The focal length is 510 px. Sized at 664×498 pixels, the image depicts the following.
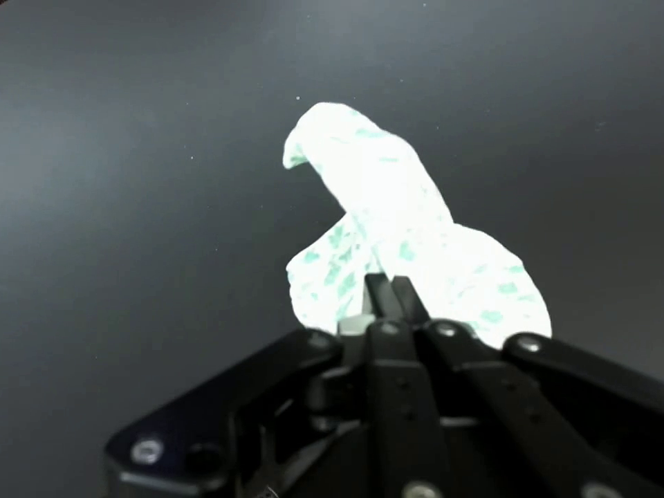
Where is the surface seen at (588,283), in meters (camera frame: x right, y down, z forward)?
(0.258, 0.035, 0.531)

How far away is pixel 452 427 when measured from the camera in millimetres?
98

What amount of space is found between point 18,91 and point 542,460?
1.866ft

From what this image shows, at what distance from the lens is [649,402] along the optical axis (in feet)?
0.343

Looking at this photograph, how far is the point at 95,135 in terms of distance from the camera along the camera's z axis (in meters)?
0.497

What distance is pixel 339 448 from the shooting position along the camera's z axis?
91 millimetres

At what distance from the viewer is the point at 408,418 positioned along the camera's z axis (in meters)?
0.089

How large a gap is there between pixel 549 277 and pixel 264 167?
0.309 metres

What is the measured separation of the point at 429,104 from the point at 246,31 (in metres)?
0.190

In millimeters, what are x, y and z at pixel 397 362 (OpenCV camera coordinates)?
(14, 24, 109)

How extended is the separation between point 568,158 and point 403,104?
0.553 ft

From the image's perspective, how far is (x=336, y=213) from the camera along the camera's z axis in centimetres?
51.5

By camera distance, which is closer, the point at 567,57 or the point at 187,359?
the point at 567,57

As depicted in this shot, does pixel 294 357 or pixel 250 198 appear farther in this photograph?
pixel 250 198

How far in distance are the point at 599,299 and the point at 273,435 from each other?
0.507 m

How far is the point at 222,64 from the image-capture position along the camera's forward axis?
488mm

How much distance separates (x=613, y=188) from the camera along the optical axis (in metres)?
0.515

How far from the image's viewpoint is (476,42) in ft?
1.606

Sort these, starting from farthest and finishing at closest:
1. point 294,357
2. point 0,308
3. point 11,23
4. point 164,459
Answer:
1. point 0,308
2. point 11,23
3. point 294,357
4. point 164,459

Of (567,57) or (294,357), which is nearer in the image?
(294,357)

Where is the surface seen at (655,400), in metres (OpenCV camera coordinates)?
(0.064, 0.030, 0.105)

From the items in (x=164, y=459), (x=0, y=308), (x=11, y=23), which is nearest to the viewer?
(x=164, y=459)

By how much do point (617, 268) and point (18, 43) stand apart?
636 mm
